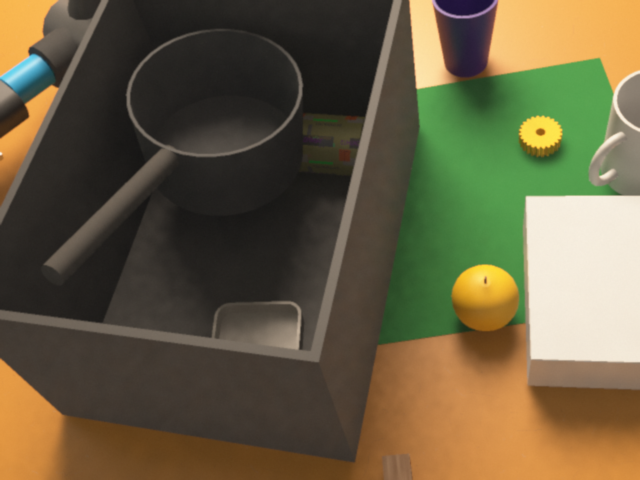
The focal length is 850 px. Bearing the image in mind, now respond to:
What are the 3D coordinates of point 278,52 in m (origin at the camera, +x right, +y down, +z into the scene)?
(-0.042, -0.189, 0.855)

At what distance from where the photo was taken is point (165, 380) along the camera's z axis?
694 millimetres

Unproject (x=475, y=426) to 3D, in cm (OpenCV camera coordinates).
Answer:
(14.3, 17.1, 77.8)

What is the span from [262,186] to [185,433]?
25.0 cm

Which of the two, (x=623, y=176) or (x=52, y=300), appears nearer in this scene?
(x=52, y=300)

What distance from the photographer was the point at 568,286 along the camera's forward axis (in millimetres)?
775

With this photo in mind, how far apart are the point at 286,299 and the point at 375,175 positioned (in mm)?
202

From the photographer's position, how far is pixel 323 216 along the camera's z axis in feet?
3.040

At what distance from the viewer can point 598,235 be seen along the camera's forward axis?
31.47 inches

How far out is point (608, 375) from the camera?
29.67 inches

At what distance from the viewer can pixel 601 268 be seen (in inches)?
30.72

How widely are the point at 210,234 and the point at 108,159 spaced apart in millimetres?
139

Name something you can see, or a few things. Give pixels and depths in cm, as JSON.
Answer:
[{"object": "pot", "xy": [204, 115], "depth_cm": 92.3}, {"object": "gear", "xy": [540, 136], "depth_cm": 92.5}]

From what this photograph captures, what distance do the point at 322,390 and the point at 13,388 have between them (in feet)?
1.304

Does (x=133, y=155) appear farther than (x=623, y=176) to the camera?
Yes

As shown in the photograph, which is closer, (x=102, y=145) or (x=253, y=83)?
(x=102, y=145)

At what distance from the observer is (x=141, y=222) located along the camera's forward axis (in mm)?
960

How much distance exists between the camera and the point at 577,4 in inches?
41.20
